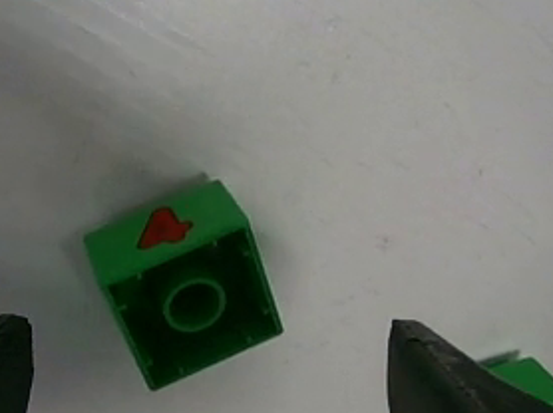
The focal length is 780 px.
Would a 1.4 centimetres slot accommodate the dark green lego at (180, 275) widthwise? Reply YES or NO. NO
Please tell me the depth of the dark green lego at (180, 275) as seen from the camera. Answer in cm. 15.6 centimetres
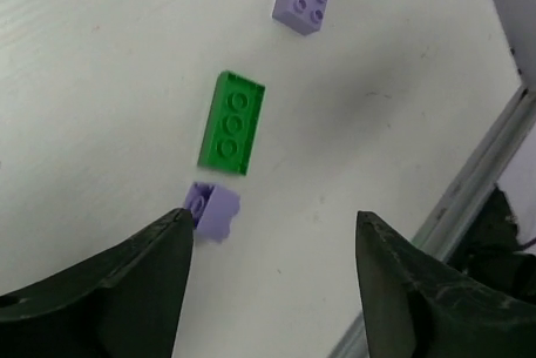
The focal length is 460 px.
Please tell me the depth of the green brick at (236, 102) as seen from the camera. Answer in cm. 30.9 centimetres
